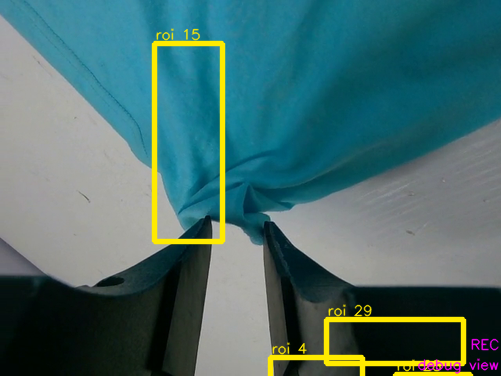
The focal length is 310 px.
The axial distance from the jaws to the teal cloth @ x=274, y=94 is 42mm.
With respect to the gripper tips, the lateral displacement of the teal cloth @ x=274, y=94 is 17mm to the right.
